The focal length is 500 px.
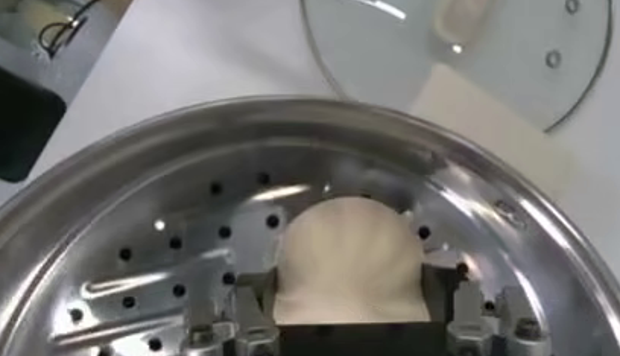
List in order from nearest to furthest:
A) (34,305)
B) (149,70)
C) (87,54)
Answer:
(34,305), (149,70), (87,54)

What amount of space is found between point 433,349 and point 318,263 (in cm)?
8.6

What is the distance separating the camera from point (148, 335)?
0.837 feet

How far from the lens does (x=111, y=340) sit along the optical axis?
25.5 cm

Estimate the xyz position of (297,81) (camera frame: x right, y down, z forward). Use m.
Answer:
(-0.010, -0.081, 0.423)

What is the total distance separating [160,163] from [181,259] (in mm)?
50

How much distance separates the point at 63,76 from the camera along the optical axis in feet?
3.11

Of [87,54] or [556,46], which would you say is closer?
[556,46]

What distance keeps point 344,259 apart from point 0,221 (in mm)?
162

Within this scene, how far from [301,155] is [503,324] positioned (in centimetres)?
13.7

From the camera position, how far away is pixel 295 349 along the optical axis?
0.15 metres

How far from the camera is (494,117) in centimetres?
42.8

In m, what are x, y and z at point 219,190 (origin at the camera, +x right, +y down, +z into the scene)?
(-0.047, 0.007, 0.264)

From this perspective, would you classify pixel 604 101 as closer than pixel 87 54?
Yes

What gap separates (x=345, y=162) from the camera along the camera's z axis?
0.860 ft

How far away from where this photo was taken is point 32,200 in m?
0.24

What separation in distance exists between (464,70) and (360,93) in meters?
0.10

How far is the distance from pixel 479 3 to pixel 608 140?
169 mm

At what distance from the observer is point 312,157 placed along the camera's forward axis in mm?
262

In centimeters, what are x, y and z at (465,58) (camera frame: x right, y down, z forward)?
(13.8, -10.5, 43.4)

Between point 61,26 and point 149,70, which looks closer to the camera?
point 149,70

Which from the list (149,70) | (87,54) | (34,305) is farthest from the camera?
(87,54)

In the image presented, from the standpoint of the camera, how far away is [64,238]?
9.98 inches
